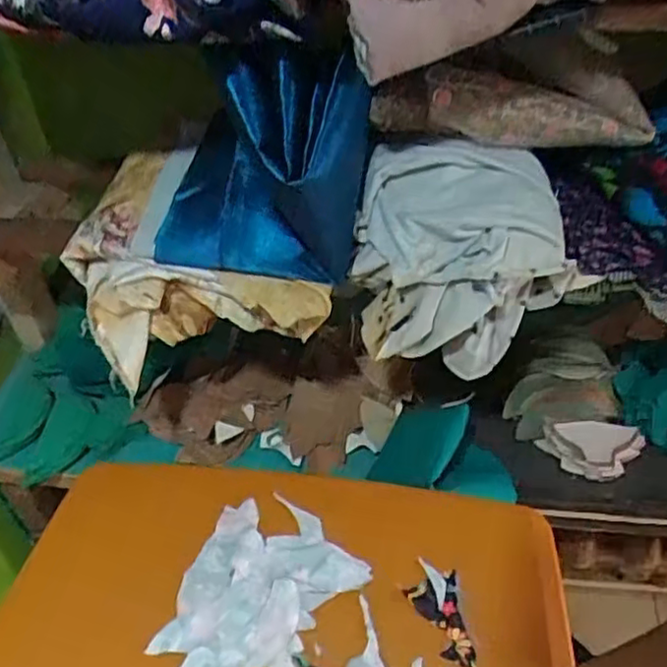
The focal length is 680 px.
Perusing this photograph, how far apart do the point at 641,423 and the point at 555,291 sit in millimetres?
261

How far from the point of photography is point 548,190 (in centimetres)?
60.2

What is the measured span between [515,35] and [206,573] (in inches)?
19.78

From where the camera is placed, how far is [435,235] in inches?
22.68

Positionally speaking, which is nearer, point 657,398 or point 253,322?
point 253,322

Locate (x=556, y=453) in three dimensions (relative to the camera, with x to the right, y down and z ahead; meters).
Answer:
(0.249, 0.134, 0.759)

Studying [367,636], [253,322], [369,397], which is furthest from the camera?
[369,397]

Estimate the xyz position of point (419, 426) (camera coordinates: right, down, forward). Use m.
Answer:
(0.099, 0.107, 0.783)

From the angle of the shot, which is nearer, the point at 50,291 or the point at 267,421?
the point at 267,421

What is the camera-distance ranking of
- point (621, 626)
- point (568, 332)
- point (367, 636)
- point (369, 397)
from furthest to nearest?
point (621, 626), point (568, 332), point (369, 397), point (367, 636)

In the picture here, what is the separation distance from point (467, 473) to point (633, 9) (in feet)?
1.513

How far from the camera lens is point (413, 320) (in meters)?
0.622

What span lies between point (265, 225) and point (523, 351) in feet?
1.254

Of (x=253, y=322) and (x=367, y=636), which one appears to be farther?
(x=253, y=322)

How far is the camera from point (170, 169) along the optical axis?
68.6 cm

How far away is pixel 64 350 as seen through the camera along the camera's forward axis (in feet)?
3.032

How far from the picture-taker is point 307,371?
889 mm

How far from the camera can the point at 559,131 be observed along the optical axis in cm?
60.2

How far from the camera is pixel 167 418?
81.7 cm

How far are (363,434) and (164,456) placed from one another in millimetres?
239

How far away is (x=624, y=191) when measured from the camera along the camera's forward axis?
608 mm

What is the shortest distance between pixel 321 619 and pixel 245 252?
0.321 meters

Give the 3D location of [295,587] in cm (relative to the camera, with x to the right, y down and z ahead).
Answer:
(-3.3, 21.8, 58.3)
